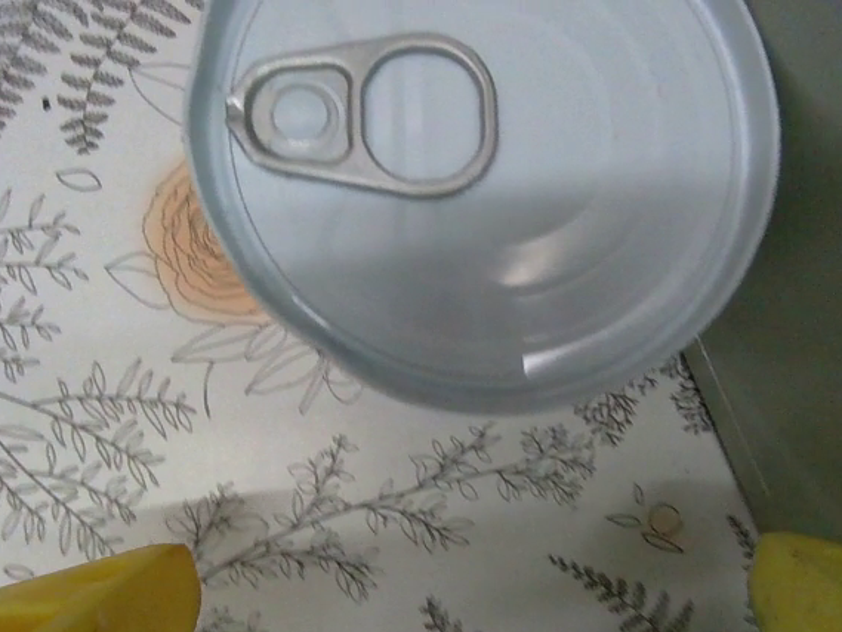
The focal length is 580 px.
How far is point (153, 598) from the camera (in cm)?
8.3
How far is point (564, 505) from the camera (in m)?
0.129
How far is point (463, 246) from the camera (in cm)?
7.0
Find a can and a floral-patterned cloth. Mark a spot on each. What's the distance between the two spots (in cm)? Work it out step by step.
Can: at (502, 200), depth ≈ 7.1 cm
Floral-patterned cloth: at (400, 555), depth ≈ 12.5 cm
Offset in the image plane ≈ 6.5 cm
Depth offset = 12.5 − 7.1 = 5.4 cm
Total distance = √(offset in the image plane² + depth offset²) = √(6.5² + 5.4²) = 8.5 cm
